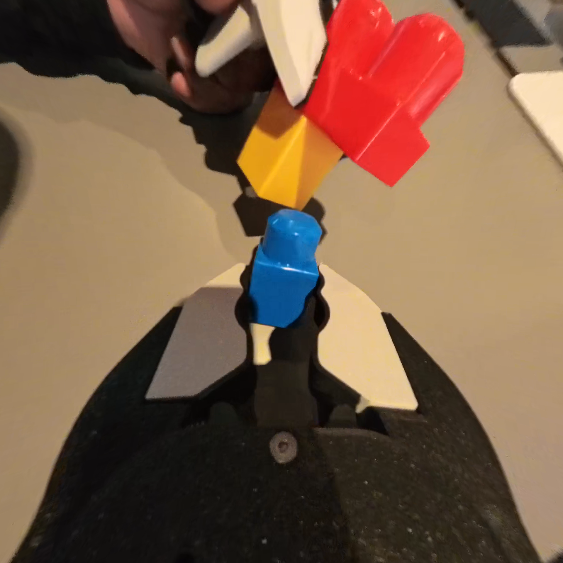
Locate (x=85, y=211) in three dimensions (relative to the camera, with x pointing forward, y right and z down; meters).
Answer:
(0.159, -0.131, -0.047)

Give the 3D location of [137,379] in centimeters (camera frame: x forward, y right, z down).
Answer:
(6.5, -3.9, 2.7)

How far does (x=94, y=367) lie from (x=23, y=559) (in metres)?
0.113

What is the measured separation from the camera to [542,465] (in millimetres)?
146

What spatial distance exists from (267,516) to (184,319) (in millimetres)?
62

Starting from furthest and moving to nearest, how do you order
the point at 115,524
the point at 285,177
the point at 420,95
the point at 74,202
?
1. the point at 74,202
2. the point at 285,177
3. the point at 420,95
4. the point at 115,524

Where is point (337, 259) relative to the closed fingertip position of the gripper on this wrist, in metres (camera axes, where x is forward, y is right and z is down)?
(0.030, 0.041, -0.006)

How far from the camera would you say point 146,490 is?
42 mm

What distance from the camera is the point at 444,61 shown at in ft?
0.227

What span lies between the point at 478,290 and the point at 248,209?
0.608ft

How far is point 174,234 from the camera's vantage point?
162 mm

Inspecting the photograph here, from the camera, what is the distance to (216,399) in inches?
2.63

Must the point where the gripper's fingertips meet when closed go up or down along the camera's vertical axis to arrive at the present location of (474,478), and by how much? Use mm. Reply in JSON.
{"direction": "down", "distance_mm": 50}

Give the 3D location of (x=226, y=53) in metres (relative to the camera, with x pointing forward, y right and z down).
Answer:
(0.100, -0.023, -0.096)

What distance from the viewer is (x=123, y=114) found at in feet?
0.613

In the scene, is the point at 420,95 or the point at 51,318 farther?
the point at 51,318

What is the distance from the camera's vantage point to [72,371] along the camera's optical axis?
13.0 centimetres

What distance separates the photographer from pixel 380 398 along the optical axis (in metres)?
0.062

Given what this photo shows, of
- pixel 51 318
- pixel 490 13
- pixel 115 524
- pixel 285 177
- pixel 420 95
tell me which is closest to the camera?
pixel 115 524

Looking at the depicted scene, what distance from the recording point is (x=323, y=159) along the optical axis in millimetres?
107

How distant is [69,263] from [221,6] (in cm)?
15.7

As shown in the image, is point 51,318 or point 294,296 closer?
point 294,296

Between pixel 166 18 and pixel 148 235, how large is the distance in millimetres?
128

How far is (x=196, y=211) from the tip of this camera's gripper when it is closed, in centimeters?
7.7

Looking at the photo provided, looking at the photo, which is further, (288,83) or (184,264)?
(184,264)

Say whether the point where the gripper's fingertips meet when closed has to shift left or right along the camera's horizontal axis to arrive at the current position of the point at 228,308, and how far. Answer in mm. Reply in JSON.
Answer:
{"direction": "left", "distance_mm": 20}

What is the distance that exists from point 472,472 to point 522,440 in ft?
0.536
